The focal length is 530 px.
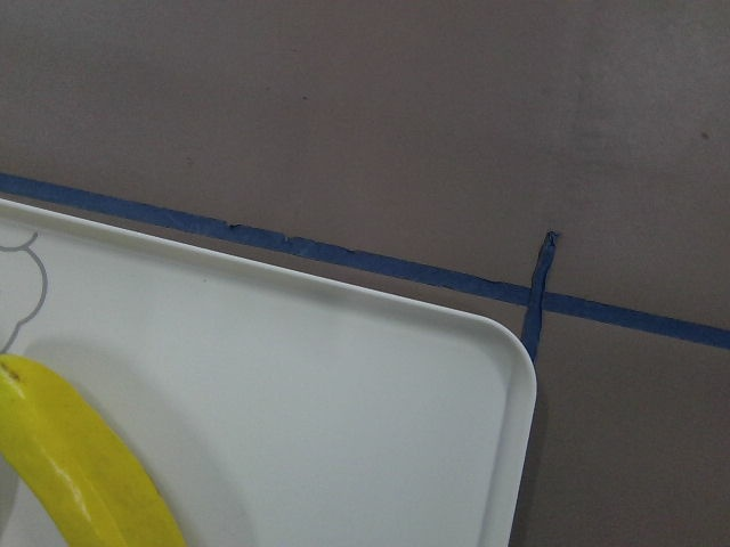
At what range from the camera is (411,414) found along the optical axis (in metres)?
0.265

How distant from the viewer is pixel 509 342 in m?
0.264

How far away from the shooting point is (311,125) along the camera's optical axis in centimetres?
28.7

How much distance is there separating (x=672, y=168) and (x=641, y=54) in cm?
6.8

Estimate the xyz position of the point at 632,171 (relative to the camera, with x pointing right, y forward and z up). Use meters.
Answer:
(0.145, 0.288, 0.057)

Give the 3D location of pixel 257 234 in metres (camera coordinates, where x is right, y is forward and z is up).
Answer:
(-0.057, 0.278, 0.022)

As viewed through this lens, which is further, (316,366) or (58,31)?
(58,31)

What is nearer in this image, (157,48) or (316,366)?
(316,366)

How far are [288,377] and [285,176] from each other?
10.6 cm

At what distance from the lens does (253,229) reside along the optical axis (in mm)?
278

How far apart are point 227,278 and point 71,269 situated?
80 millimetres

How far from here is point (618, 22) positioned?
30.1 cm

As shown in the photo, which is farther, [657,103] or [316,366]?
[657,103]

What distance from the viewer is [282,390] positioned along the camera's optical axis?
0.265 m

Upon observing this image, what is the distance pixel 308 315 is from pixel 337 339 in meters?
0.019

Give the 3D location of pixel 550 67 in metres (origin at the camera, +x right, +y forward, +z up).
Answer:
(0.103, 0.296, 0.117)

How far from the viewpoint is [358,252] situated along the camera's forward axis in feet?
0.912

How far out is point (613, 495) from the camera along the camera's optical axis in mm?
264

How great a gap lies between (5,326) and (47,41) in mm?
157

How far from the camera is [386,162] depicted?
0.285 meters

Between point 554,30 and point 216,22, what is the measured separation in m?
0.190
